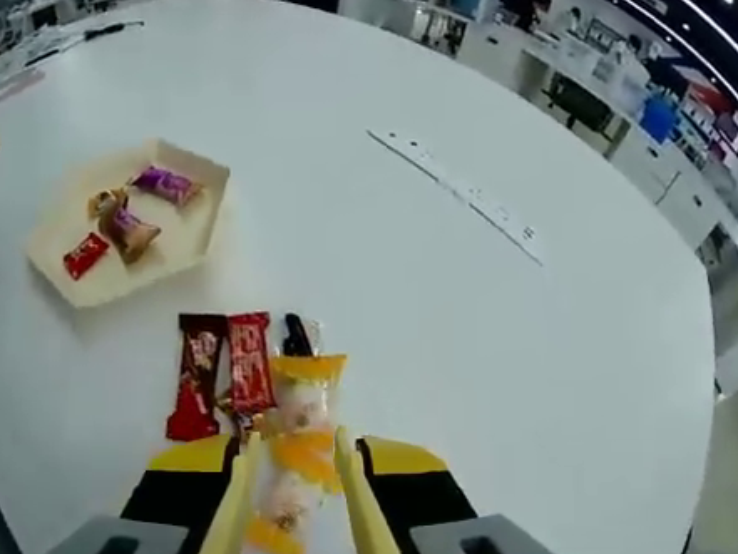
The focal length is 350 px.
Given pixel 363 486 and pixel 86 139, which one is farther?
pixel 86 139

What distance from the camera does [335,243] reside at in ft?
1.107

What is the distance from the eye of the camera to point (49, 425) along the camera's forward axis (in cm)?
16.4

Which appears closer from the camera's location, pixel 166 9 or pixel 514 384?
pixel 514 384

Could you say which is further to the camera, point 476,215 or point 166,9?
point 166,9

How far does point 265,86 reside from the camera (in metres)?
0.524

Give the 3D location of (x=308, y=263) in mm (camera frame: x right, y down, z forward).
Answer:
(-54, -12, 315)

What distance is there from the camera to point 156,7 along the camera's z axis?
37.77 inches

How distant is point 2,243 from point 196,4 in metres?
1.346

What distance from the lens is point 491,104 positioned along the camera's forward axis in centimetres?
70.6

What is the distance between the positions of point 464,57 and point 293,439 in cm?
244.2

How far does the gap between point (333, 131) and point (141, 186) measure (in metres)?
0.270

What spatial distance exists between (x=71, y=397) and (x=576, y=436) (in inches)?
17.28

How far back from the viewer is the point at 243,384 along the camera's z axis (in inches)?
8.46

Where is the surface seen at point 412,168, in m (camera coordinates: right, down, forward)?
(0.060, -0.142, 0.450)

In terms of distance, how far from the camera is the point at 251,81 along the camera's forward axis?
20.83 inches

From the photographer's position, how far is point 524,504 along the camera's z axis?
0.226 metres

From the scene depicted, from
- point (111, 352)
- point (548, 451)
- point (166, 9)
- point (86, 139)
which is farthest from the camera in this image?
point (166, 9)

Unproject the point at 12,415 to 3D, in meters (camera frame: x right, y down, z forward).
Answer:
(-0.272, 0.112, 0.153)

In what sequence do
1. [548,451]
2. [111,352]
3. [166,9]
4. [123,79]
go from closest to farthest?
[111,352], [548,451], [123,79], [166,9]

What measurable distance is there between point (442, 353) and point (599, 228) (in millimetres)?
422

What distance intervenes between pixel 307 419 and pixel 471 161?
439 millimetres

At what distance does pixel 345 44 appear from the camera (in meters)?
0.766
